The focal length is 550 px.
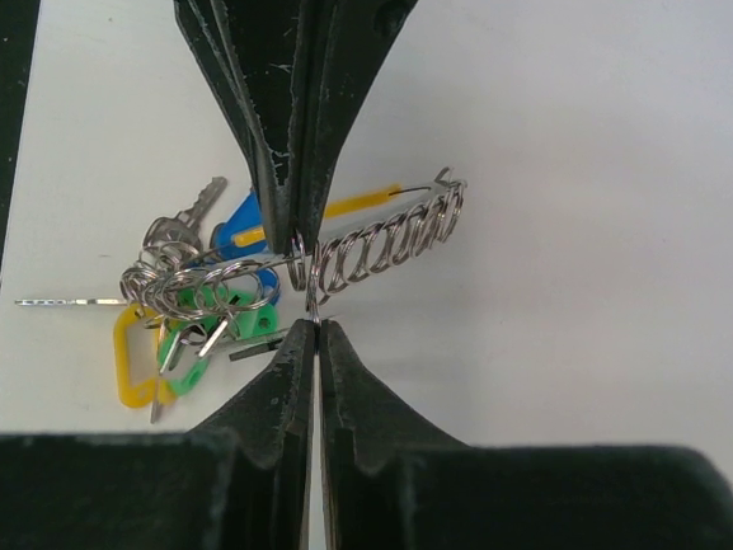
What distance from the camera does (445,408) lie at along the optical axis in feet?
0.974

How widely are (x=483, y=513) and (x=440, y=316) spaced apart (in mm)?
277

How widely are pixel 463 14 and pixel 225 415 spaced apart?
13.79 inches

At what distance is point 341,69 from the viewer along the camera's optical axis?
119mm

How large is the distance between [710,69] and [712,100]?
3.1 cm

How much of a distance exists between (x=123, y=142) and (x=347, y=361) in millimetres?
193

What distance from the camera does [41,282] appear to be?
221mm

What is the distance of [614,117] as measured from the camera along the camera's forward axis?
409 mm

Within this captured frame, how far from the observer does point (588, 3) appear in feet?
1.390

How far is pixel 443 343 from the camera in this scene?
30.5 centimetres

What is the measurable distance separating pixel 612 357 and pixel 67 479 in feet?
1.228

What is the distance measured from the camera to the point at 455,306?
313 mm

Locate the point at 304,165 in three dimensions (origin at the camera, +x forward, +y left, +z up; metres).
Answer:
(0.139, 0.016, 0.028)

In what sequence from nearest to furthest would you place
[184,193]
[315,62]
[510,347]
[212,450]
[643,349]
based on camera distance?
[212,450] < [315,62] < [184,193] < [510,347] < [643,349]

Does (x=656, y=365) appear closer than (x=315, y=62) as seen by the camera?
No

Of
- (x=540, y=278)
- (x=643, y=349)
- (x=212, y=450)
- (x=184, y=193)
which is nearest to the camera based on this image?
(x=212, y=450)

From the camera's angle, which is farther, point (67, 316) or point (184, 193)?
point (184, 193)

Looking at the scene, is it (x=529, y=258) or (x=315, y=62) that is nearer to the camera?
(x=315, y=62)

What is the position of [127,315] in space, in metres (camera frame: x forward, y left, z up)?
(0.233, 0.106, -0.018)

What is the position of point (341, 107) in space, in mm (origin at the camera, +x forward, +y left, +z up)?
(127, 6, 39)

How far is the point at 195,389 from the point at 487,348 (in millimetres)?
164

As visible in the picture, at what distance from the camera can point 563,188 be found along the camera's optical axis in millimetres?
371

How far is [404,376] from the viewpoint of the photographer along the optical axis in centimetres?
29.0
